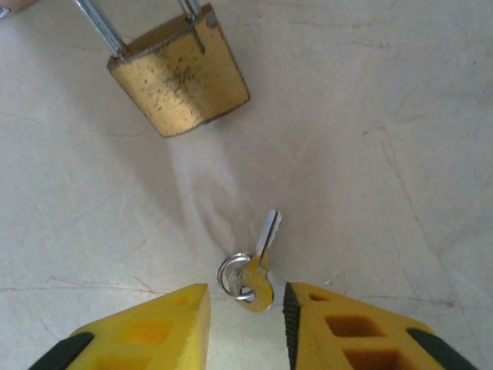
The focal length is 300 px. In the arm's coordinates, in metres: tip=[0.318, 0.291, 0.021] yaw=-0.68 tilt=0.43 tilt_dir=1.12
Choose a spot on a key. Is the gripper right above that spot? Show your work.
Key: at (258, 270)
Spot straight below the gripper: (248, 295)
Error right in the picture ≈ 0.003 m
Error up in the picture ≈ 0.009 m
Picture right, in the arm's axes = (cos(yaw), sin(yaw)) = (cos(-0.68), sin(-0.68)) = (0.778, -0.629)
Picture up, in the arm's axes = (-sin(yaw), cos(yaw)) = (0.629, 0.778)
Move = error right × picture right + error up × picture up = 0.003 × (0.778, -0.629) + 0.009 × (0.629, 0.778) = (0.008, 0.005) m
Goal = tip + move = (0.318, 0.291) + (0.008, 0.005) = (0.326, 0.296) m
Length of the move = √(0.008² + 0.005²) = 0.009 m
Lined up (within 0.02 m)? 0.009 < 0.02, so yes
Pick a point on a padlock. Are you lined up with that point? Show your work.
Padlock: at (179, 81)
Spot straight below the gripper: (248, 295)
Error right in the picture ≈ -0.015 m
Error up in the picture ≈ 0.063 m
Picture right, in the arm's axes = (cos(yaw), sin(yaw)) = (cos(-0.68), sin(-0.68)) = (0.778, -0.629)
Picture up, in the arm's axes = (-sin(yaw), cos(yaw)) = (0.629, 0.778)
Move = error right × picture right + error up × picture up = -0.015 × (0.778, -0.629) + 0.063 × (0.629, 0.778) = (0.028, 0.058) m
Goal = tip + move = (0.318, 0.291) + (0.028, 0.058) = (0.346, 0.349) m
Length of the move = √(0.028² + 0.058²) = 0.064 m
Lined up (within 0.02 m)? 0.064 ≥ 0.02, so no
